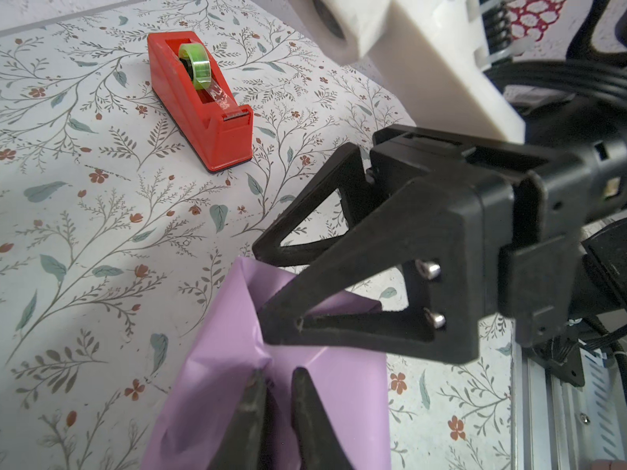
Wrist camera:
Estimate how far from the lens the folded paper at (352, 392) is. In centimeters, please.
10.5 cm.
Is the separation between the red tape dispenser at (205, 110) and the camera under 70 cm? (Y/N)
Y.
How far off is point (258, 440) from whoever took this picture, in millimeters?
64 mm.
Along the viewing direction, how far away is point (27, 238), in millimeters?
195 mm.
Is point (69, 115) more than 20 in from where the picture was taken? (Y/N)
N.
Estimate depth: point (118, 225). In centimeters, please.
22.9 cm.
